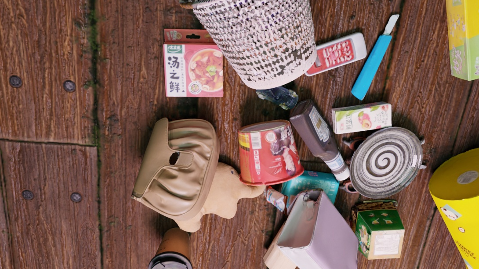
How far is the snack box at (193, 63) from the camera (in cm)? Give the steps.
Endpoints: (193, 29), (193, 96)
Actual size ≈ 13.3 cm
Size in the image = 96 − 29 = 67 px
Focal length ≈ 400 px
Depth = focal length × actual size ÷ size in the image = 400 × 13.3 ÷ 67 = 79.4 cm
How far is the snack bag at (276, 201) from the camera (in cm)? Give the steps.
Endpoints: (266, 186), (285, 213)
Actual size ≈ 7.3 cm
Size in the image = √((285 − 266)² + (213 − 186)²) = 33 px
Depth = focal length × actual size ÷ size in the image = 400 × 7.3 ÷ 33 = 88.5 cm
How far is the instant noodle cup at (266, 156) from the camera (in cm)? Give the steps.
Endpoints: (239, 168), (304, 168)
Actual size ≈ 13.3 cm
Size in the image = 304 − 239 = 65 px
Depth = focal length × actual size ÷ size in the image = 400 × 13.3 ÷ 65 = 81.8 cm
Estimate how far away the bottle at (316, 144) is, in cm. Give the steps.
Endpoints: (297, 103), (345, 179)
Actual size ≈ 19.4 cm
Size in the image = √((345 − 297)² + (179 − 103)²) = 90 px
Depth = focal length × actual size ÷ size in the image = 400 × 19.4 ÷ 90 = 86.2 cm
